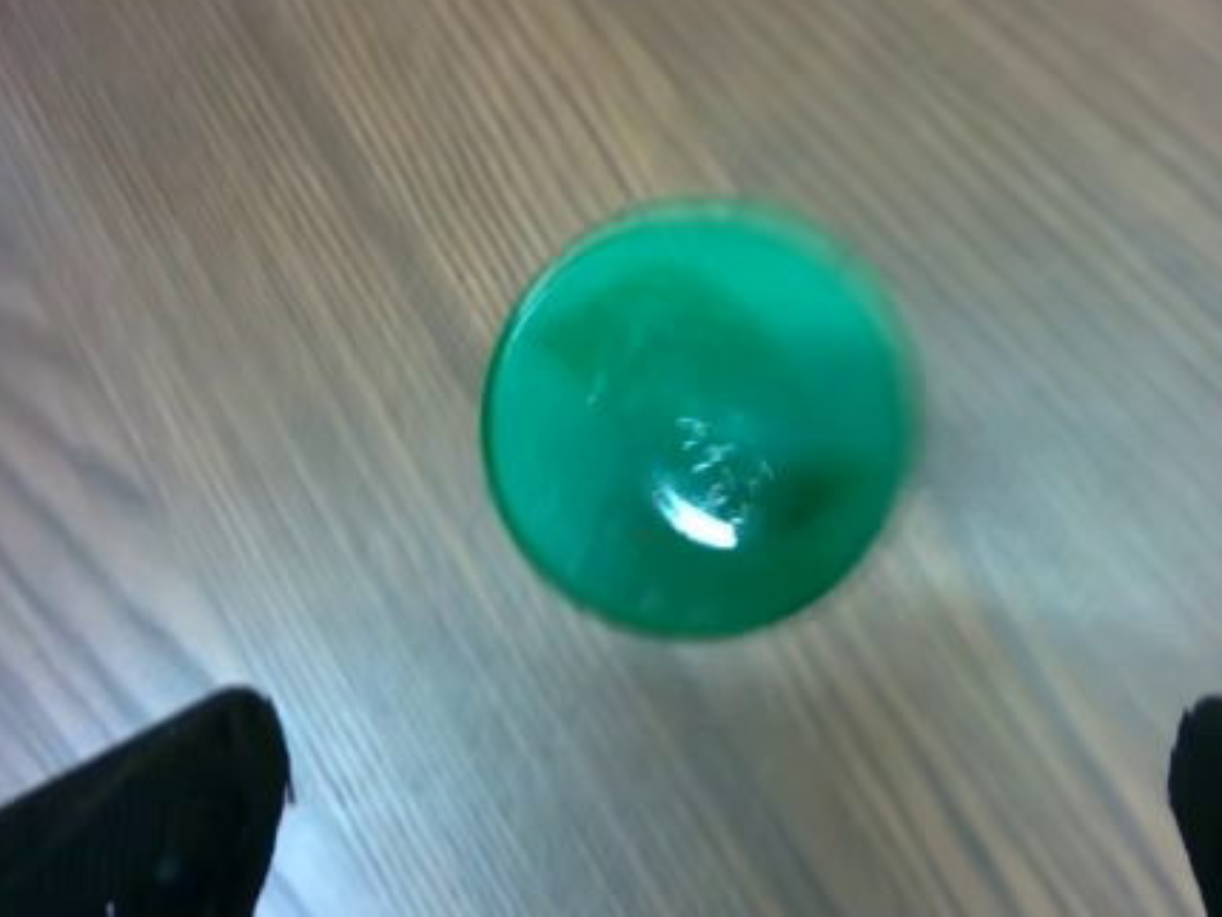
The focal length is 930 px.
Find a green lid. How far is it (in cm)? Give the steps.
Position in the image: (702, 380)
Edge pixels: (482, 417), (912, 417)
Size in the image = 912 − 482 = 430 px
Actual size ≈ 6.2 cm
Distance = focal length × actual size ÷ size in the image = 930 × 6.2 ÷ 430 = 13.4 cm
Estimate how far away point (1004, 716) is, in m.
0.202
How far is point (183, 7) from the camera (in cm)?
24.9
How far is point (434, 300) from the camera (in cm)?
22.9
